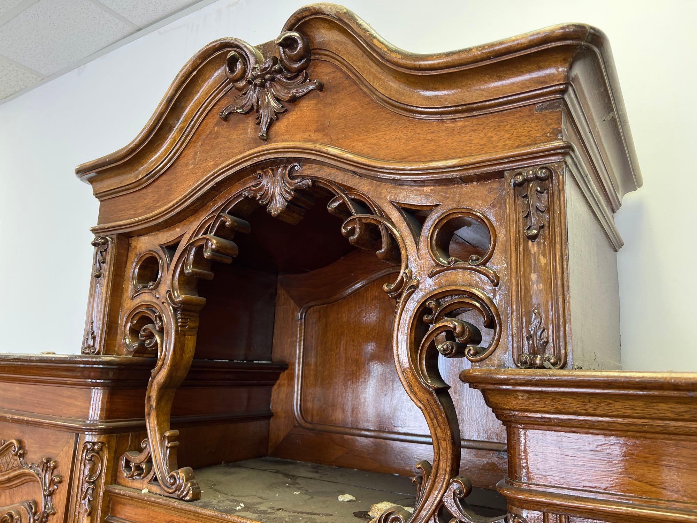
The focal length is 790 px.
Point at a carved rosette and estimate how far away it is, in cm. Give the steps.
Location: (269, 78)
Endpoints: (223, 118), (308, 43)
Span in the image = √((308 - 223)² + (118 - 43)²) = 113 px
Actual span ≈ 20.4 cm
Depth = focal length · actual span / span in the image = 790 · 20.4 / 113 = 142.6 cm
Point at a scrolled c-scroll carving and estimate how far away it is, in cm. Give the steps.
Location: (173, 354)
Endpoints: (146, 486), (209, 214)
Span in the image = √((209 - 146)² + (486 - 214)²) = 279 px
Actual span ≈ 52.2 cm
Depth = focal length · actual span / span in the image = 790 · 52.2 / 279 = 147.8 cm
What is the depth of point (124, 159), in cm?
159.5
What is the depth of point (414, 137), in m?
1.263
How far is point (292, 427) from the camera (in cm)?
182.7
